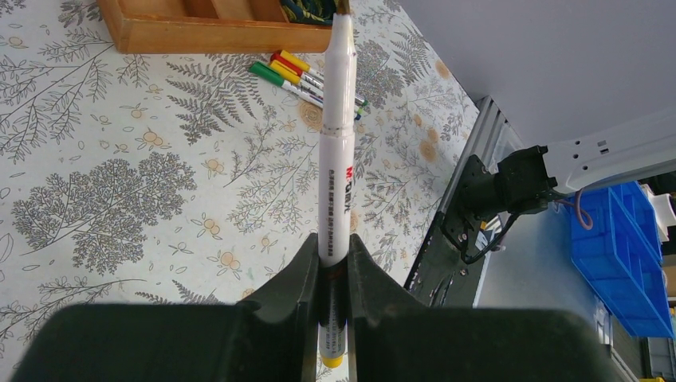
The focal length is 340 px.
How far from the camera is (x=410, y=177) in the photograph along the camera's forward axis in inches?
20.53

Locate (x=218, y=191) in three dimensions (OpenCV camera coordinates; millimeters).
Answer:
(-119, -2, 336)

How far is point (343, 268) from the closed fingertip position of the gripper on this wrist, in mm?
39

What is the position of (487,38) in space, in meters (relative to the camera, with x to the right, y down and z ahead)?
(0.301, -0.316, 0.692)

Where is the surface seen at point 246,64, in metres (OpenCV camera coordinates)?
(-0.109, -0.153, 0.402)

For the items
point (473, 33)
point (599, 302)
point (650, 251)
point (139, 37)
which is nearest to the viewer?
point (139, 37)

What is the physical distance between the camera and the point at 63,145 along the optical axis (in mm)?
272

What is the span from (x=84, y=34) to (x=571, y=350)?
40.4 cm

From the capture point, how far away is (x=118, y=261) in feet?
0.888

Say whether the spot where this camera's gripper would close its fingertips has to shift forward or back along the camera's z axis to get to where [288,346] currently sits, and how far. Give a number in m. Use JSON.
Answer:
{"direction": "back", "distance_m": 0.100}

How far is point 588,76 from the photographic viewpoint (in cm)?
65.6

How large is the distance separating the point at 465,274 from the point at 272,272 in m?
0.320

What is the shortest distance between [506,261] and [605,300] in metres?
0.392

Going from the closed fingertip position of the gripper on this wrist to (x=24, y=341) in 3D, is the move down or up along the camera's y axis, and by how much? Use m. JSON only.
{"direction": "down", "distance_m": 0.079}

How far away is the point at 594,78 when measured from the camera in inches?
25.79

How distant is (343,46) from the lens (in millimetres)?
84

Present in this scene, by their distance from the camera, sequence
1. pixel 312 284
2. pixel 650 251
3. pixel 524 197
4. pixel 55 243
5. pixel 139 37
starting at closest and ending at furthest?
pixel 312 284, pixel 55 243, pixel 139 37, pixel 524 197, pixel 650 251

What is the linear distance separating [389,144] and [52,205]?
0.398m

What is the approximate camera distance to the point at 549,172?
45.5 centimetres

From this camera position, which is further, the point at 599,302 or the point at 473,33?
the point at 599,302

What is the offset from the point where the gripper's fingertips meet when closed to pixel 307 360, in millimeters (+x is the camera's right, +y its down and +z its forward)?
(-3, 7, -94)

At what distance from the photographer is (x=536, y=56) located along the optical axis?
0.674 meters

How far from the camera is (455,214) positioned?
0.546 m

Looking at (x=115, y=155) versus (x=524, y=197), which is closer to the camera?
(x=115, y=155)

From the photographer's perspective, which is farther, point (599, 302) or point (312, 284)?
point (599, 302)

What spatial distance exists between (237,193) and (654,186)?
1.545 meters

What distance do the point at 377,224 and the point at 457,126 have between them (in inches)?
12.28
